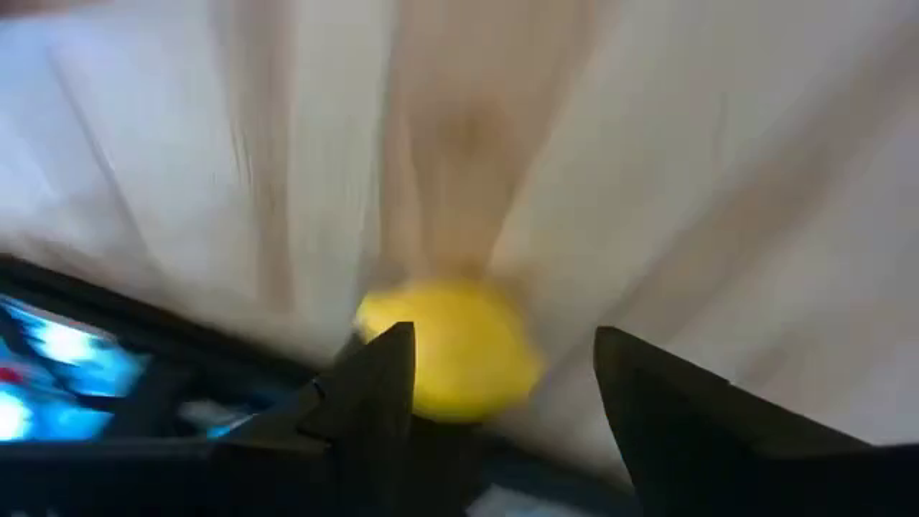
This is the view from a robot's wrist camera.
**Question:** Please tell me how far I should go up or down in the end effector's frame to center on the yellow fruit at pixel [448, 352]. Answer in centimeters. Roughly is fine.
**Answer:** Move the gripper 2 cm down.

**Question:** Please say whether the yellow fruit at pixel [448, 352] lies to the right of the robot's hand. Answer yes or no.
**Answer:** No

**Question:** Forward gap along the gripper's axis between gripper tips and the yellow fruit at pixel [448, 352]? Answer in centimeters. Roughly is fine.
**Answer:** About 3 cm, forward only.

